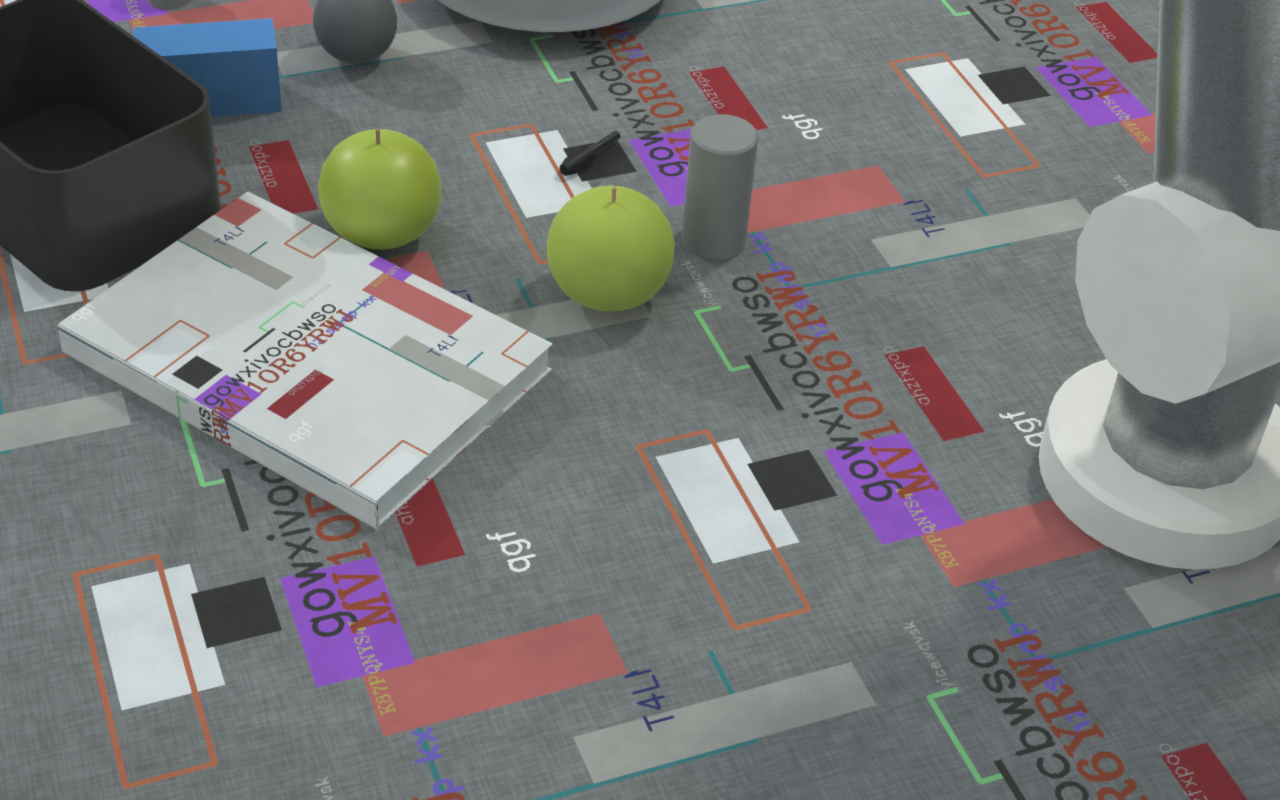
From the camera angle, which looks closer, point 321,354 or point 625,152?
point 321,354

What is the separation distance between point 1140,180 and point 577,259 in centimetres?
41.0

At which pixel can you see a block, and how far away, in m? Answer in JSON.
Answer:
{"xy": [224, 61], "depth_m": 1.300}

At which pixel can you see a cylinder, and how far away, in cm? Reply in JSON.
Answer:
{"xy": [719, 186], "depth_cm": 120.7}

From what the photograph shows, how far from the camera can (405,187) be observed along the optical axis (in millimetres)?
1192

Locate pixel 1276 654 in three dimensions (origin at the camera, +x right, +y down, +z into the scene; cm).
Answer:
(32.7, 13.1, 103.5)

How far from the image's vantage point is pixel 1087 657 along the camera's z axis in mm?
1027

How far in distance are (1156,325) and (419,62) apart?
0.596 metres

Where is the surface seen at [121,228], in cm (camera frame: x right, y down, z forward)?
(-30.4, -10.1, 118.3)

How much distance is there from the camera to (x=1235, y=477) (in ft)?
3.525

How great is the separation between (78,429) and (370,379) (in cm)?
16.1

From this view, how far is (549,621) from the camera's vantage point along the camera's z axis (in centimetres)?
102.4

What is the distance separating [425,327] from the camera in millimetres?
1153

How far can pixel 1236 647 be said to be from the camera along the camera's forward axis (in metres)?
1.037

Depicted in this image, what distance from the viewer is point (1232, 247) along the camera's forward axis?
955mm

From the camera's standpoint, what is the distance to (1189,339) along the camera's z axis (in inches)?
38.57

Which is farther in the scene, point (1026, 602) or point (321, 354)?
point (321, 354)

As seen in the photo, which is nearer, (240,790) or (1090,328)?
(240,790)

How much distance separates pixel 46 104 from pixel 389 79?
0.739 feet
